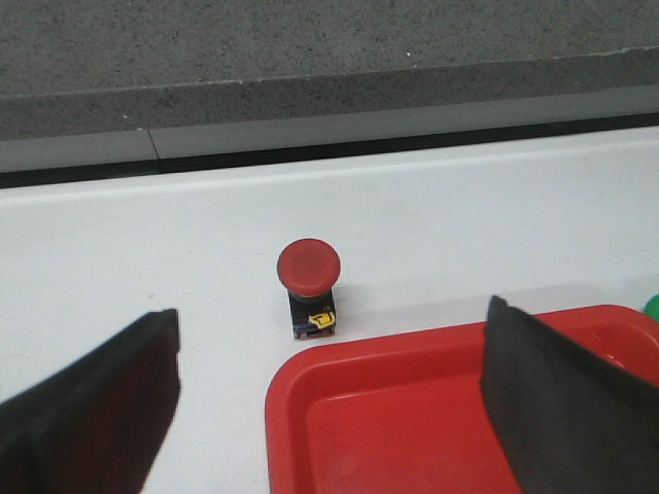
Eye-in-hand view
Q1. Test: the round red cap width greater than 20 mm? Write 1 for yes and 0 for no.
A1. 1

